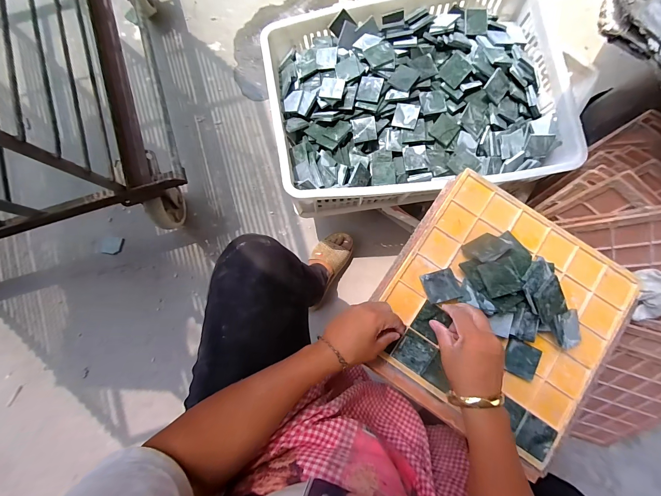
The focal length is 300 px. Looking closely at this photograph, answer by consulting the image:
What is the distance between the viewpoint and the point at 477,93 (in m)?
0.60

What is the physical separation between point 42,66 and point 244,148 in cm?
42.4

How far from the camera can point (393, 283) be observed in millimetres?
453

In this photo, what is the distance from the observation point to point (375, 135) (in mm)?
606

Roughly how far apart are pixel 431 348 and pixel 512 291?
13.6 cm

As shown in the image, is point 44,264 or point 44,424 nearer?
point 44,264

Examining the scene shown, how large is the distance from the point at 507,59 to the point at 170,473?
2.666ft

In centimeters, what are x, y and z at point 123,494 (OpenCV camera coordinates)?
(-16.1, 19.2, 22.9)

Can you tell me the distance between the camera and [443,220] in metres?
0.47

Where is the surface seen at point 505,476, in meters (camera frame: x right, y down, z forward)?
(0.177, 0.232, 0.299)

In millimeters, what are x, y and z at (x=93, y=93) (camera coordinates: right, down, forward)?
(-416, -272, 518)

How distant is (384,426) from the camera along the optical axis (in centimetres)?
52.3

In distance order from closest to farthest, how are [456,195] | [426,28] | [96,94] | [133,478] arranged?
[133,478], [456,195], [96,94], [426,28]

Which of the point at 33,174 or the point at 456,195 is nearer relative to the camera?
the point at 456,195

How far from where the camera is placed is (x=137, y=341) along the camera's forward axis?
27.90 inches

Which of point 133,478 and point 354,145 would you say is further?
point 354,145

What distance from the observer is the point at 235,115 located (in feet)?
2.65

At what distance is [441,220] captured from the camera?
46.4cm

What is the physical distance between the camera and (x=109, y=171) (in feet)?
1.73

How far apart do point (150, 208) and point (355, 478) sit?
613 mm

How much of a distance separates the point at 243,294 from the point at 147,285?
487 millimetres

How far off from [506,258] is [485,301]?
68 mm

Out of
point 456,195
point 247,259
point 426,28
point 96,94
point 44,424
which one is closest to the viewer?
point 247,259
